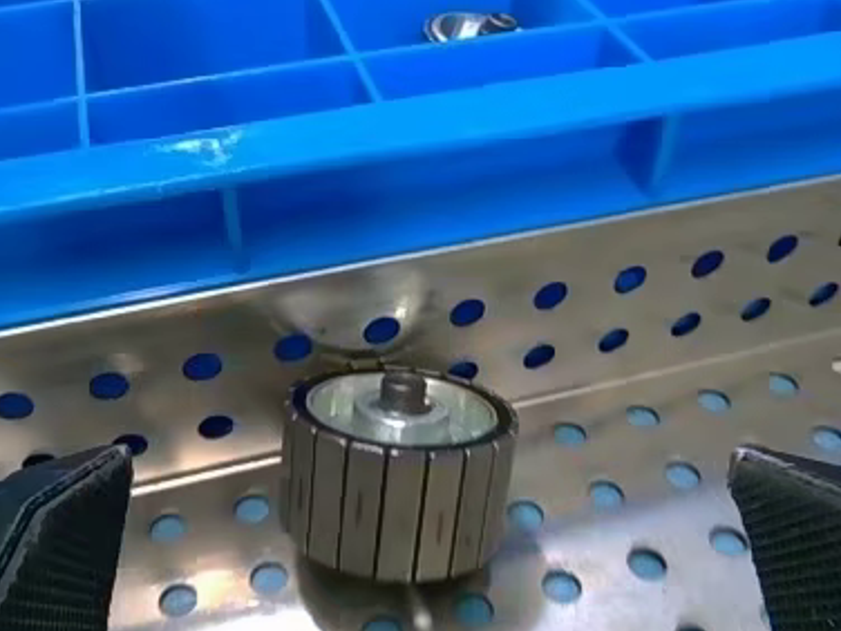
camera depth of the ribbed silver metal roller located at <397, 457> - 11.9 centimeters
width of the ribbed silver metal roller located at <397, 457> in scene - 3.3 centimeters
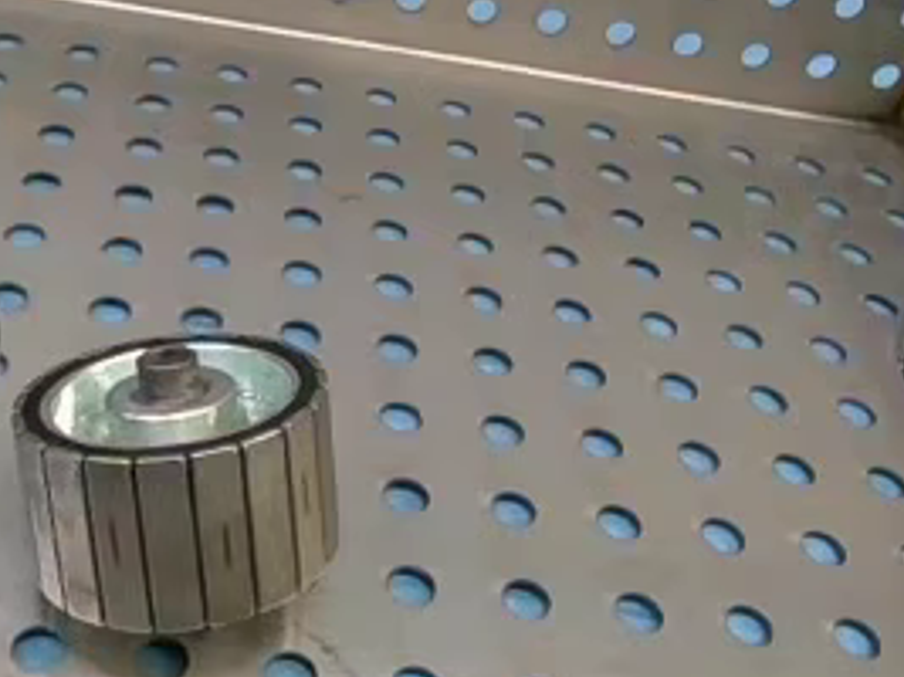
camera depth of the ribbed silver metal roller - 14.1 centimeters
